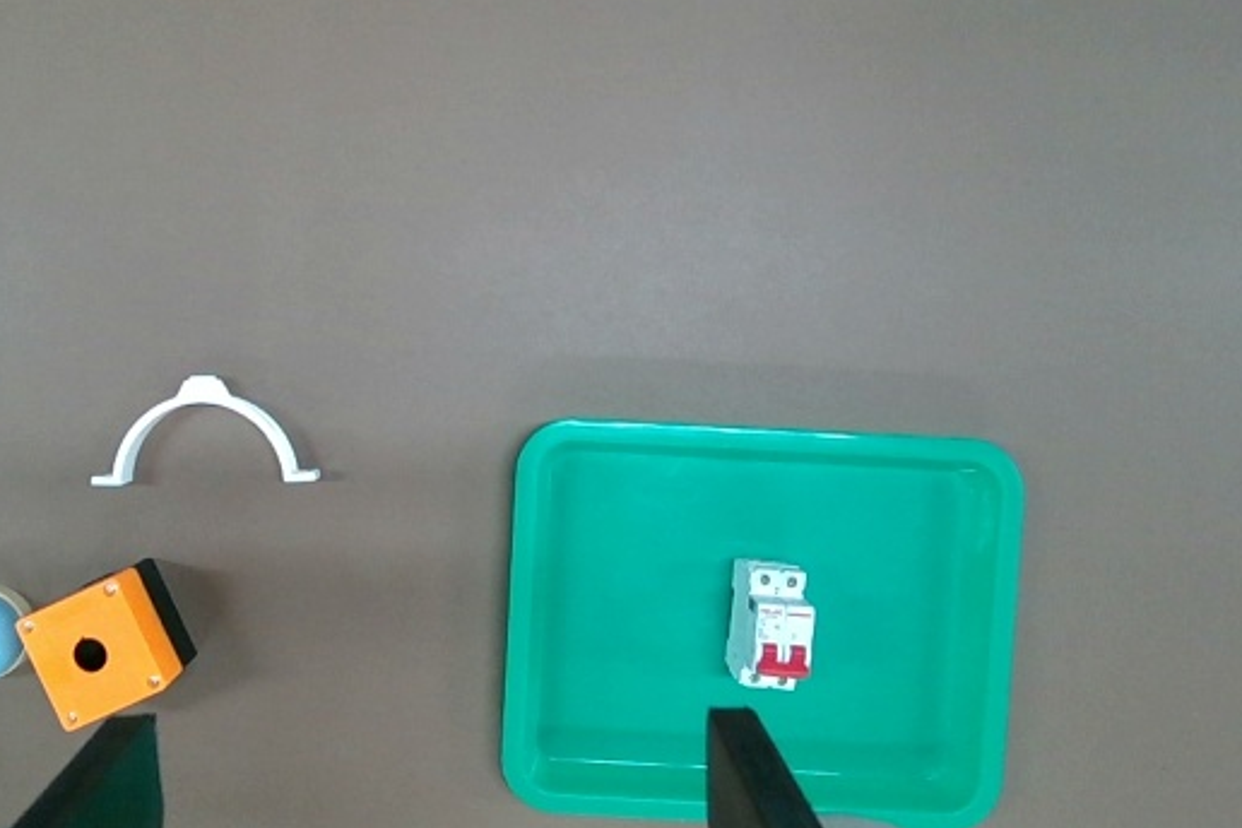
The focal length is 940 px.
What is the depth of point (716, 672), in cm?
64.1
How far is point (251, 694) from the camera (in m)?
0.65
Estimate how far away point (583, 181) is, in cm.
62.8
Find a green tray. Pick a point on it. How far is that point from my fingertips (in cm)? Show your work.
Where the fingertips would meet: at (432, 728), depth ~ 16.4 cm
Green tray: at (636, 516), depth ~ 63.8 cm
Ahead = object depth - fingertip depth = 63.8 - 16.4 = 47.4 cm
Right of the fingertips ~ 10.8 cm
Down from the fingertips ~ 2.7 cm
Distance = sqrt(ahead**2 + right**2 + down**2) = sqrt(47.4**2 + 10.8**2 + 2.7**2) = 48.7 cm
